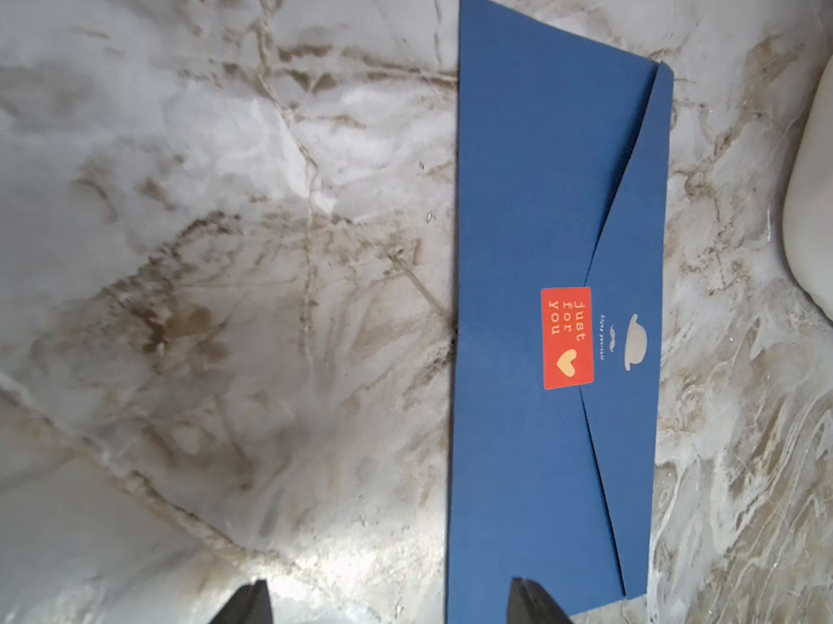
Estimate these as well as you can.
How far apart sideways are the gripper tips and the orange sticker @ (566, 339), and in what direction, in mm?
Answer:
71 millimetres right, approximately.
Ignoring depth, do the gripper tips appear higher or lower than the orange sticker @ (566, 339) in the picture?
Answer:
The gripper tips are lower in the picture.
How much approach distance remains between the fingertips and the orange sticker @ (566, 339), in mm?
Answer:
Approximately 93 millimetres.
